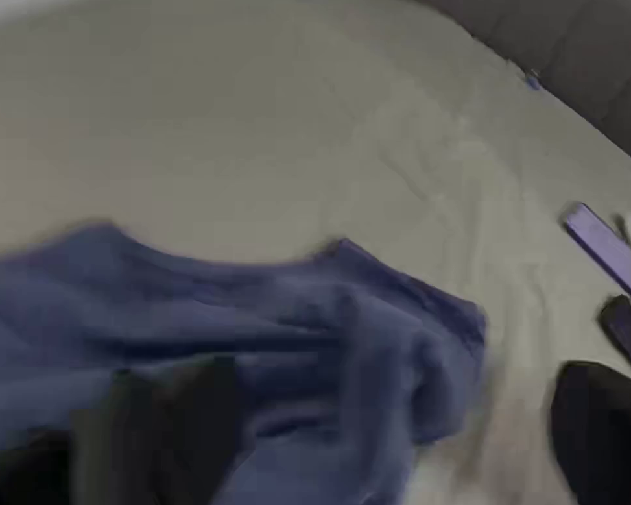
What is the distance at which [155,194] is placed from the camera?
0.977 ft

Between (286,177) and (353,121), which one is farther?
(353,121)

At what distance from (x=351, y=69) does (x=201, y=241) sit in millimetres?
350

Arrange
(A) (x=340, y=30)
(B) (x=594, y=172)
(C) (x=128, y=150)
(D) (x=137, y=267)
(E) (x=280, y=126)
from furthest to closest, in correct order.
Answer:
(A) (x=340, y=30), (B) (x=594, y=172), (E) (x=280, y=126), (C) (x=128, y=150), (D) (x=137, y=267)

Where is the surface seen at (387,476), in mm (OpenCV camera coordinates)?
(35, 133, 191)

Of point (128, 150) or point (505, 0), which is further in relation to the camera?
point (505, 0)

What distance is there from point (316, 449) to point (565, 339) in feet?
0.798

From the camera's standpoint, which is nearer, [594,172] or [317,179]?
[317,179]

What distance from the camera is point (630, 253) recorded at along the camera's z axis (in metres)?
0.358

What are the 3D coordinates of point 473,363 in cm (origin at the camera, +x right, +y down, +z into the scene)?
(11.6, 8.8, 25.6)

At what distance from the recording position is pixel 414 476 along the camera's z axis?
8.00 inches

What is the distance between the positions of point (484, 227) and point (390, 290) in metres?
0.142

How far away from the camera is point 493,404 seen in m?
0.239

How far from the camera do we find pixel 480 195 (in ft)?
1.218

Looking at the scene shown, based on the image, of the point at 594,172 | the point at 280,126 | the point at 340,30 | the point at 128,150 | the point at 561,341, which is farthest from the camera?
the point at 340,30

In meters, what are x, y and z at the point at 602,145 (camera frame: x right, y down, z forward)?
(0.496, -0.180, 0.485)

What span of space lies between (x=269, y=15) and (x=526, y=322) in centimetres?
61.8

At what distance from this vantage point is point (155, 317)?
23.1cm

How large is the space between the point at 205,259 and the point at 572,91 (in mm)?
710

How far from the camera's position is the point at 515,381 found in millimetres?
251

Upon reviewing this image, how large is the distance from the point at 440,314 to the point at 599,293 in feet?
0.710

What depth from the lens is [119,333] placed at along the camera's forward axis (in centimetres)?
21.8

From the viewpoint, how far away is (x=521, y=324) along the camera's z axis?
28.4 centimetres
